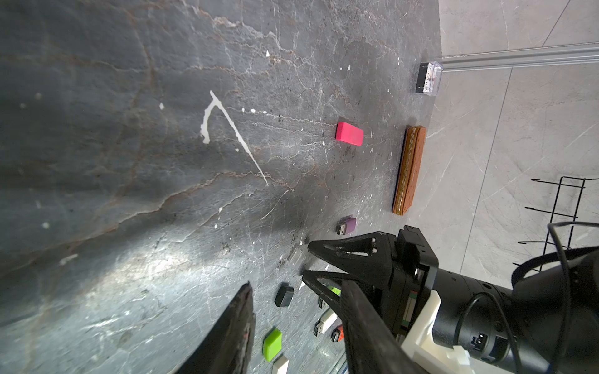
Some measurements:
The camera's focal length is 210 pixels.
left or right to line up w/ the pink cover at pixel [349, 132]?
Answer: right
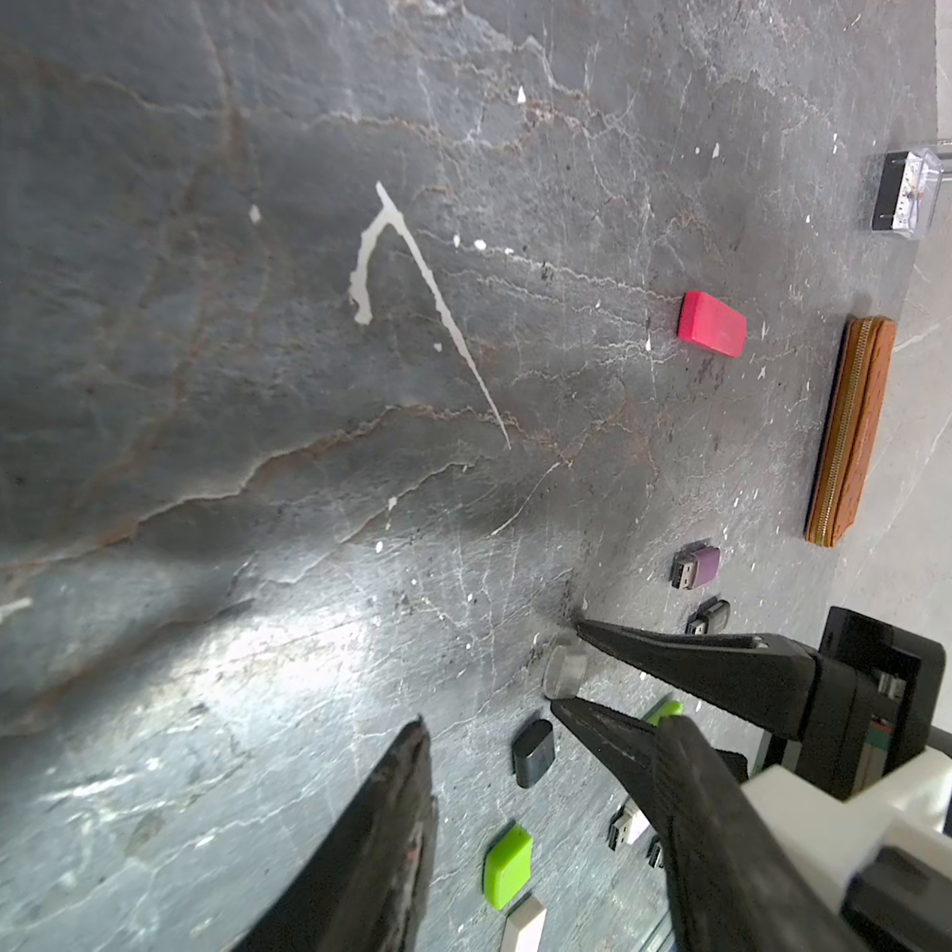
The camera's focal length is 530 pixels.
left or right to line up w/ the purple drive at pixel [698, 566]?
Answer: right
